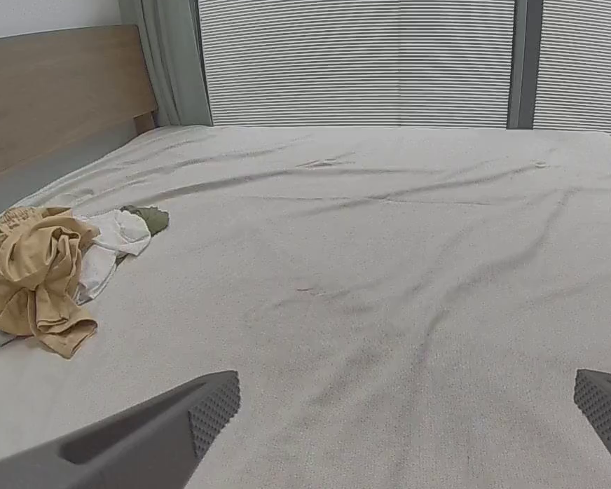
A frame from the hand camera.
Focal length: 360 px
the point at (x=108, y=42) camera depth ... 1.29 meters
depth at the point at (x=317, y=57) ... 1.40 meters
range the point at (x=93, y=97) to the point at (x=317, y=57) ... 0.90 meters
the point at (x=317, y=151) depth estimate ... 1.10 meters
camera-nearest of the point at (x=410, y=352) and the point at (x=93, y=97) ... the point at (x=410, y=352)
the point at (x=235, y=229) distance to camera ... 0.73 meters
